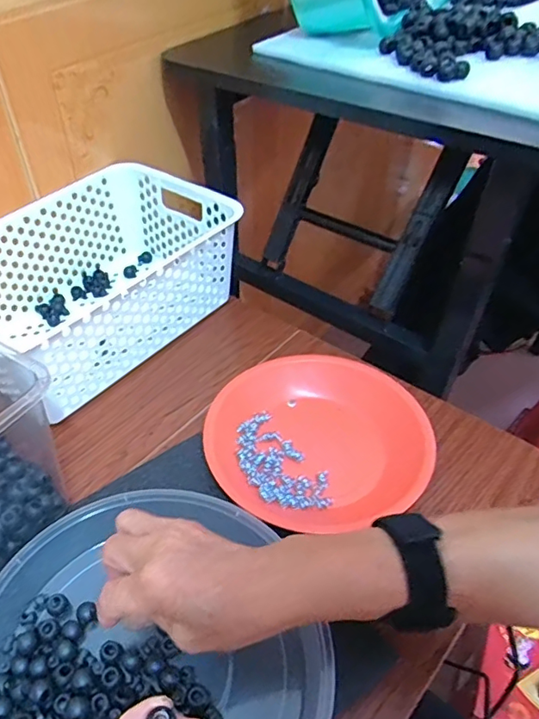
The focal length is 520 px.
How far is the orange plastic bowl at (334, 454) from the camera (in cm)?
47.0
